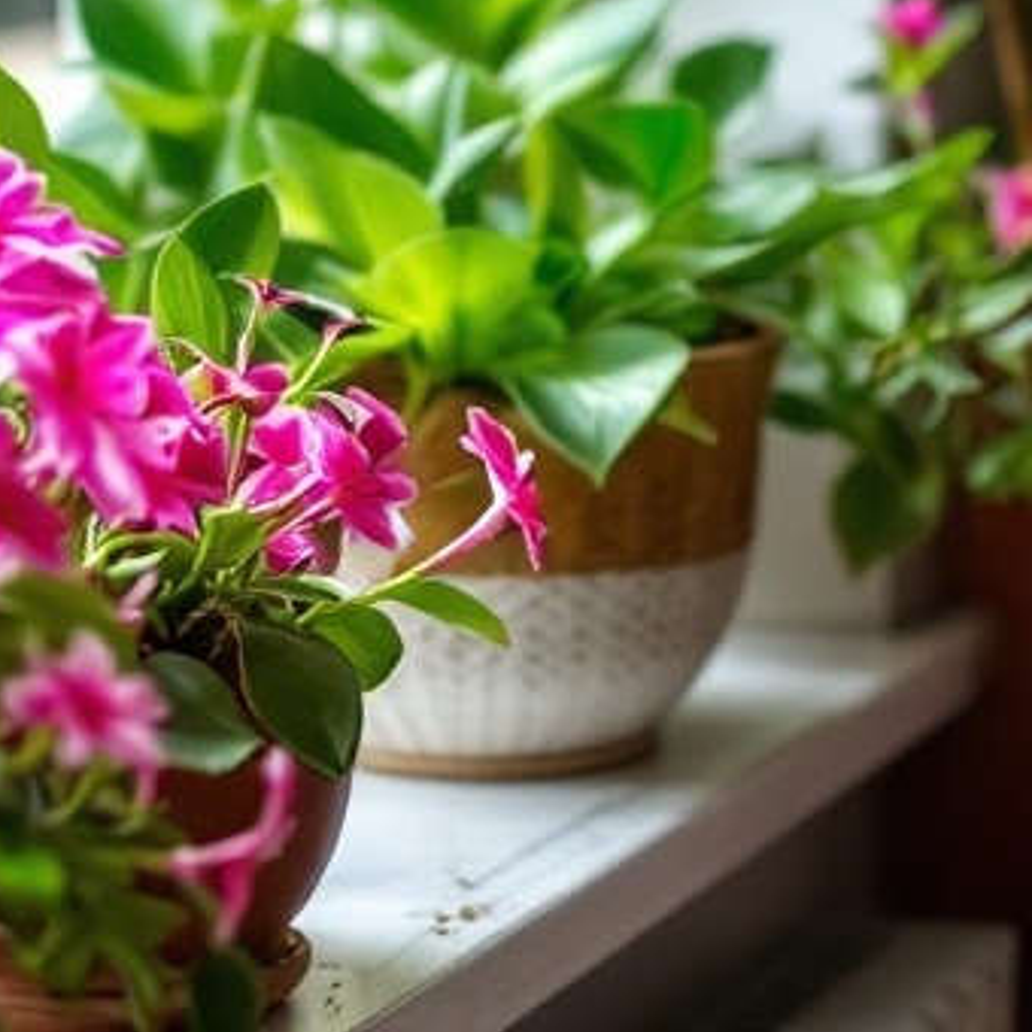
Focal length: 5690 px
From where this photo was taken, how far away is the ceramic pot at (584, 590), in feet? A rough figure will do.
6 ft
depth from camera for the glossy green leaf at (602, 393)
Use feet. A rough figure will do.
6 ft
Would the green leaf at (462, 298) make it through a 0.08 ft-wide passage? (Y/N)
N
